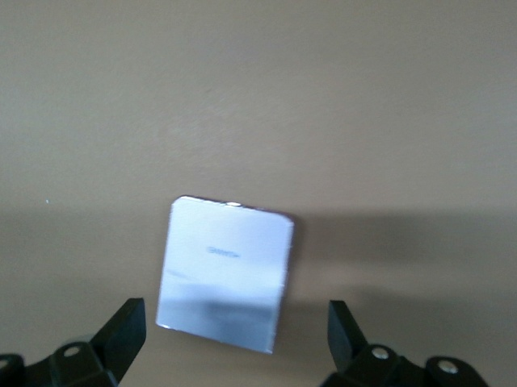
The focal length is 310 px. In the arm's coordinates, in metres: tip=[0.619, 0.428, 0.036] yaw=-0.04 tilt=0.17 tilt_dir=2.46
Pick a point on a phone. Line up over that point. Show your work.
Phone: pixel (224, 274)
Going straight down, the gripper lands at: (247, 293)
Error right in the picture ≈ -0.013 m
Error up in the picture ≈ 0.011 m
Picture right, in the arm's axes = (cos(yaw), sin(yaw)) = (cos(-0.04), sin(-0.04)) = (0.999, -0.040)
Picture up, in the arm's axes = (-sin(yaw), cos(yaw)) = (0.040, 0.999)
Move = error right × picture right + error up × picture up = -0.013 × (0.999, -0.040) + 0.011 × (0.040, 0.999) = (-0.013, 0.012) m
Goal = tip + move = (0.619, 0.428) + (-0.013, 0.012) = (0.606, 0.440) m
Distance to move = √((-0.013)² + 0.012²) = 0.018 m
Lined up already (within 0.02 m)? 0.018 < 0.02, so yes
